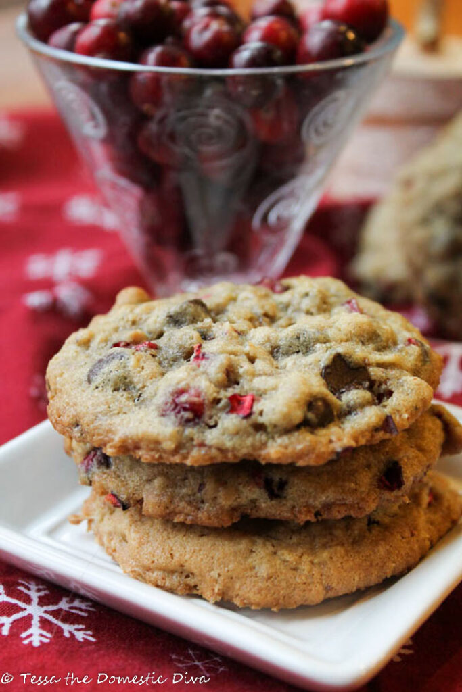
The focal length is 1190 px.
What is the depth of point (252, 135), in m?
0.311
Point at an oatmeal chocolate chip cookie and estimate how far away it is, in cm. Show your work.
Location: (241, 374)
Edges: (47, 382), (440, 365)
Span in pixels = sqrt((440 - 47)**2 + (382 - 365)**2) = 393 px
Real span ~ 7.8 cm
Depth = focal length * real span / span in pixels = 1190 * 7.8 / 393 = 23.6 cm
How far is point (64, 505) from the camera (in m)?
0.260
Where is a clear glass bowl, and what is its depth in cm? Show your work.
Location: (210, 155)
Edges: (83, 157), (341, 146)
Span in pixels = sqrt((341 - 83)**2 + (157 - 146)**2) = 258 px
Real span ~ 7.0 cm
Depth = focal length * real span / span in pixels = 1190 * 7.0 / 258 = 32.3 cm
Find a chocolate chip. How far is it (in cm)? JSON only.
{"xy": [345, 376], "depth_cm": 23.3}
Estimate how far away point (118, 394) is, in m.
0.232
